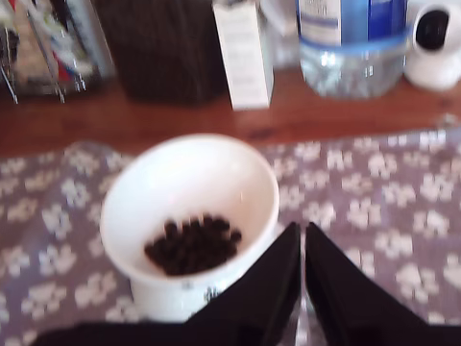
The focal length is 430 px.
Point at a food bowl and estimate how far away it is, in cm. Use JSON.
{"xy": [246, 185], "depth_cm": 35.3}
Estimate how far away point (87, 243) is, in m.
0.395
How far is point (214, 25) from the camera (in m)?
0.607
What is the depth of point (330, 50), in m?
0.564
